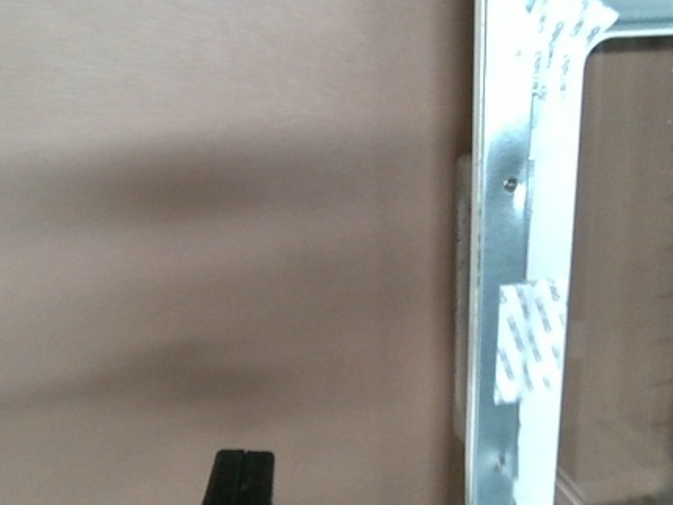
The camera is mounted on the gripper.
[request] depth check: the point at (611, 284) vs the point at (220, 214), which is farther
[reply] the point at (611, 284)
[request] Does the point at (452, 253) lie beyond 60 cm of the camera?
[reply] no
[request] Estimate the distance from the camera to the point at (554, 330). Measure in cm. Round it.
[reply] approximately 25 cm
